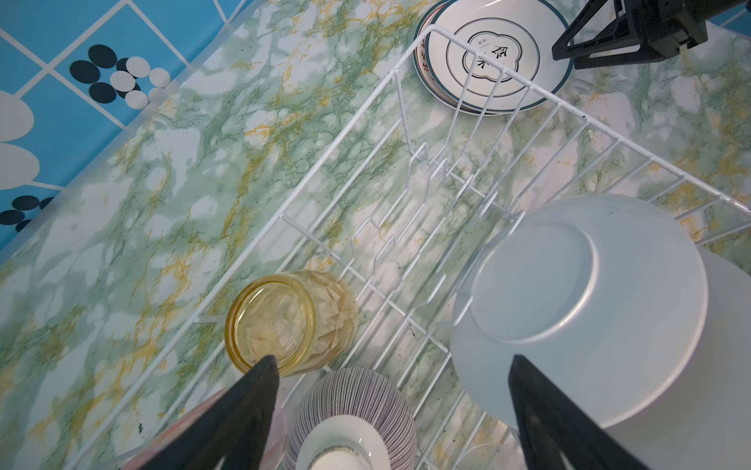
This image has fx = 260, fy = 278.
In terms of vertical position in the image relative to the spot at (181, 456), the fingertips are further up.
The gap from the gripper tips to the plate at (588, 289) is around 5.2 in.
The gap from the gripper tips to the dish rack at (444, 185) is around 9.8 in.
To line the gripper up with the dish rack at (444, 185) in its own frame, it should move 2.6 in to the right and 0.9 in down.
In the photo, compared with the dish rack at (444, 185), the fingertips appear lower.
